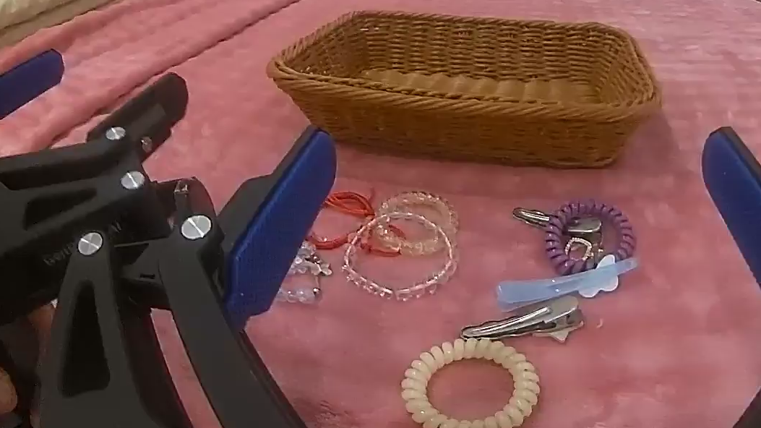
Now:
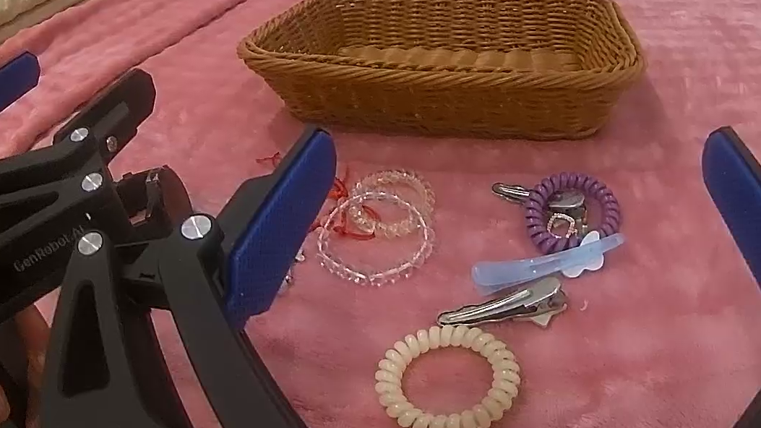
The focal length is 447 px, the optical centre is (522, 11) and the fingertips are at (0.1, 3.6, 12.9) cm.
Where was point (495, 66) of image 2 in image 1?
[518, 96]
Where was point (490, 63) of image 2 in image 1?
[511, 93]
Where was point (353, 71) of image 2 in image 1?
[383, 96]
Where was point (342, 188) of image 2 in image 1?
[368, 206]
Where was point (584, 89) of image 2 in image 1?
[603, 121]
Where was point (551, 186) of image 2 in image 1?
[569, 212]
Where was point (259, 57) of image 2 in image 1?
[290, 77]
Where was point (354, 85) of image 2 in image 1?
[382, 109]
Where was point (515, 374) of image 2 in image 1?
[535, 384]
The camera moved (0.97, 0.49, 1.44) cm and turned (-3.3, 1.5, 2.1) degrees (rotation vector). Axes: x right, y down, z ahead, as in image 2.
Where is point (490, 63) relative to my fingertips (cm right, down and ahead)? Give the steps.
Match in image 1: (511, 93)
Lens distortion: small
With the camera's turn undone = (511, 93) rotated by (3.3, -1.5, -2.1) degrees = (502, 67)
Parallax in x = 502 − 490 = 12 px
Pixels from centre = 502 − 522 = -20 px
Depth = (focal length × move right − pixels from centre × move ahead) ÷ parallax = (447 × 0.97 − (-20) × 1.44) ÷ 12 = (433.59 − (-28.8)) ÷ 12 = 462.39 ÷ 12 = 38.5 cm
Right of the camera = (x − centre x) × depth ÷ focal length = (490 − 522) × 38.5 ÷ 447 = -2.8 cm
Down from the camera = (y − centre y) × depth ÷ focal length = (63 − 11) × 38.5 ÷ 447 = 4.5 cm
From the fingertips = (right, down, depth) − fingertips = (-2.8, 4.5, 38.5) − (0.1, 3.6, 12.9) = (-2.9, 0.9, 25.6) cm
Would closing now pinch that exact spot? no
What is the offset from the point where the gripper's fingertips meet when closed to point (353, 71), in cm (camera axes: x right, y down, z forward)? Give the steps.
Match in image 1: (383, 96)
Lens distortion: too large to triangulate
Estimated depth ≈ 25.6 cm
Right of the camera ≈ -10.2 cm
Down from the camera ≈ 3.6 cm
From the fingertips = (right, down, depth) − fingertips = (-10.2, 3.6, 25.6) − (0.1, 3.6, 12.9) = (-10.3, 0.0, 12.7) cm
Would closing now pinch that exact spot? no
